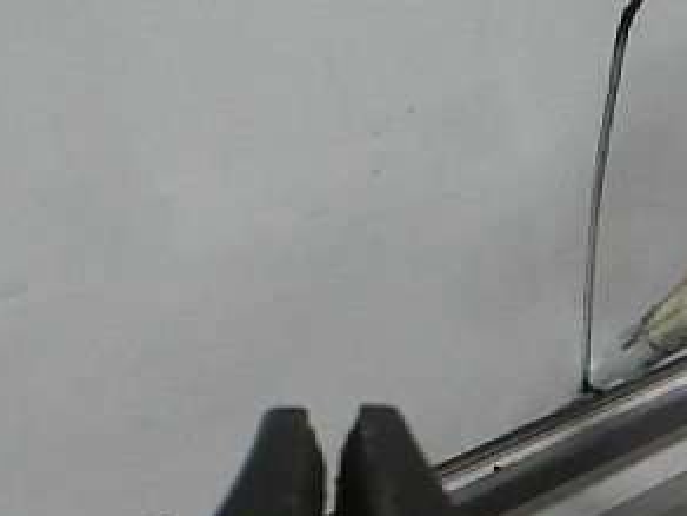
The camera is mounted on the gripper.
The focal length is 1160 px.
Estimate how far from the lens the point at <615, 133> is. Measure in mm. 375
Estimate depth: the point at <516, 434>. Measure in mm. 413
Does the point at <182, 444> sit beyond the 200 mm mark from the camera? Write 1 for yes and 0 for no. 1
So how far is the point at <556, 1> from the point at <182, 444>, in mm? 166
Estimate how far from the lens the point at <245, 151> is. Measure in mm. 297
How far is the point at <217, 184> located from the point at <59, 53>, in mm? 57
